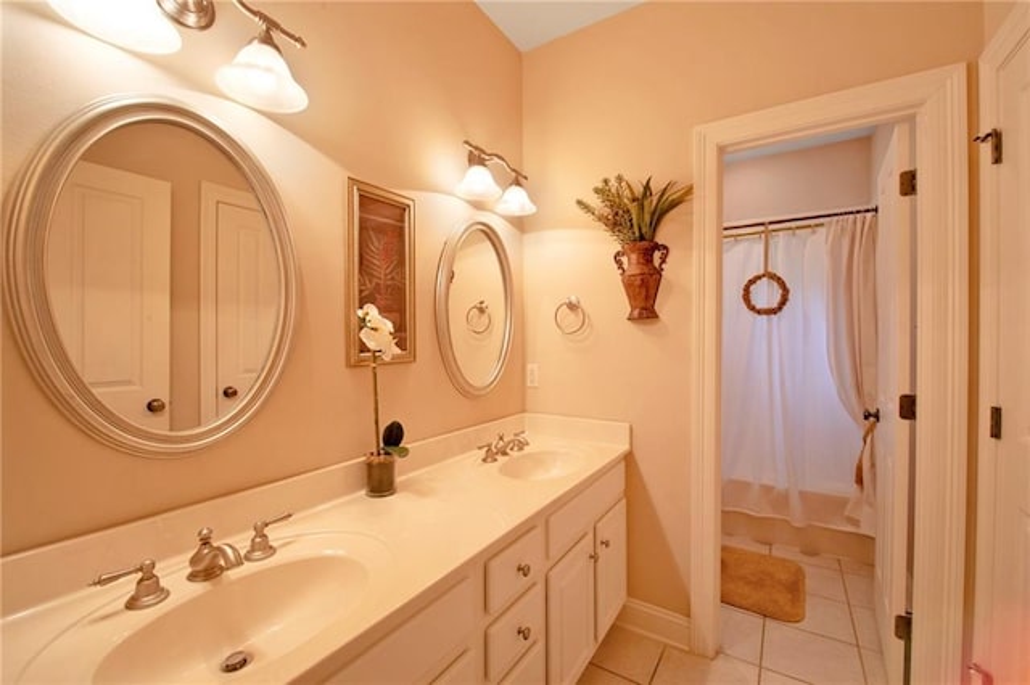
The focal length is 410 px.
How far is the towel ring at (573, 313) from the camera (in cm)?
203.5
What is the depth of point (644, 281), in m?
1.769
